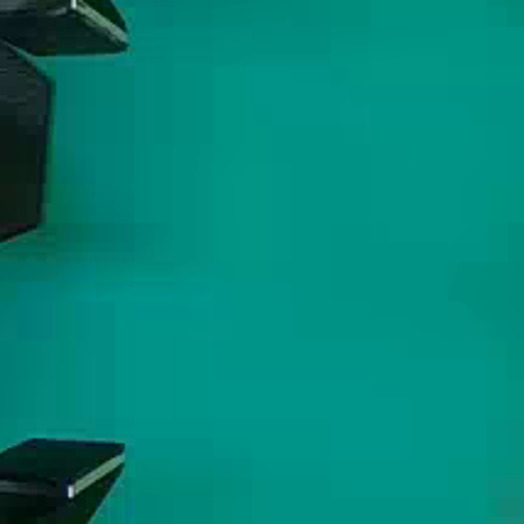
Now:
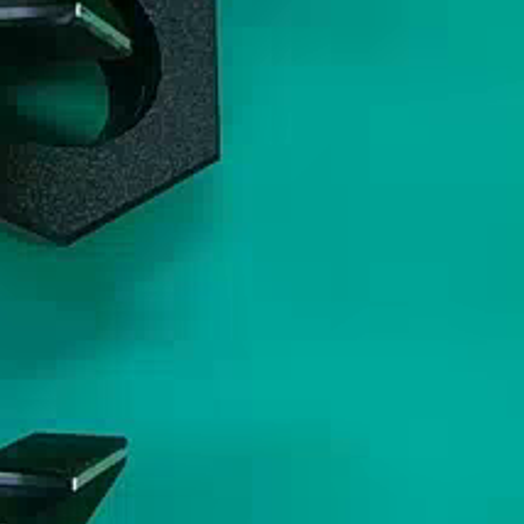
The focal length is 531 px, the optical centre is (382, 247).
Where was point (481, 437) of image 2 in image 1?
[350, 436]
